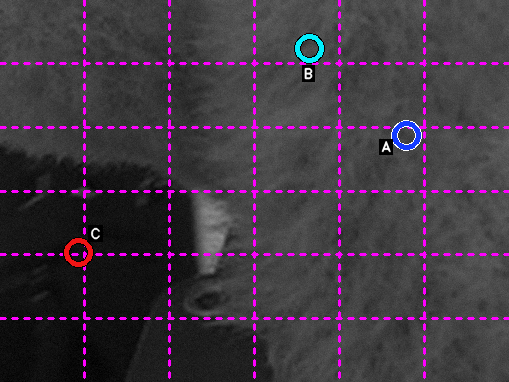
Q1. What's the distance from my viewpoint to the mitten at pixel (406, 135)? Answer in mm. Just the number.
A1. 65

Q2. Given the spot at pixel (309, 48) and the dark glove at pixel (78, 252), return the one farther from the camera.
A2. dark glove at pixel (78, 252)

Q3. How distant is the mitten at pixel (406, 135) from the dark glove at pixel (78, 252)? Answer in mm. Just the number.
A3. 291

